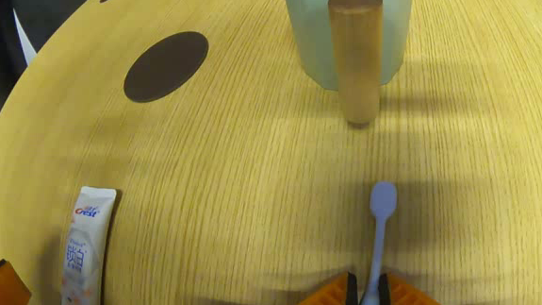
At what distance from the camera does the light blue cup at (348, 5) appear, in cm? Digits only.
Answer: 10.1
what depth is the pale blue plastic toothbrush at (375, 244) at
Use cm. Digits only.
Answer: 13.8
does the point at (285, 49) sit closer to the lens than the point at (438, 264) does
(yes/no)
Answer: no
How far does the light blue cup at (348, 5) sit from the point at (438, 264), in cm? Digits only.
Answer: 14.4
